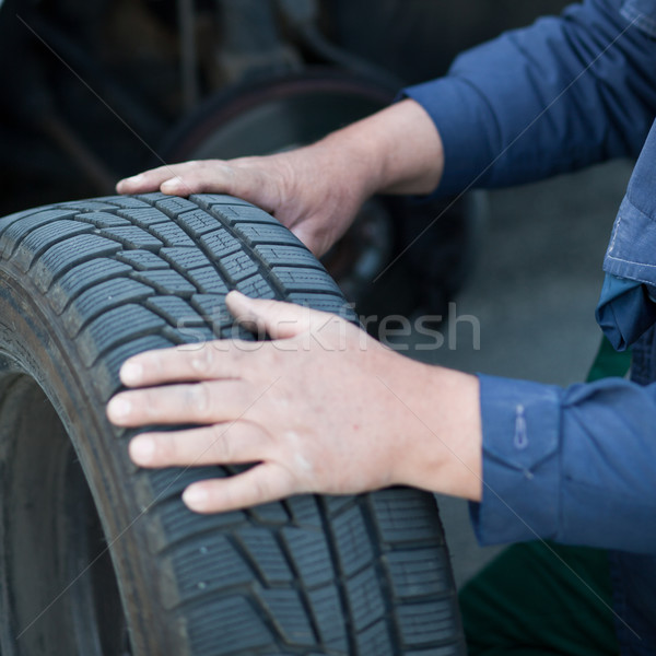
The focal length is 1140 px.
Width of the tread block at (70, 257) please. 0.027m
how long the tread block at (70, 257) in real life 0.055m
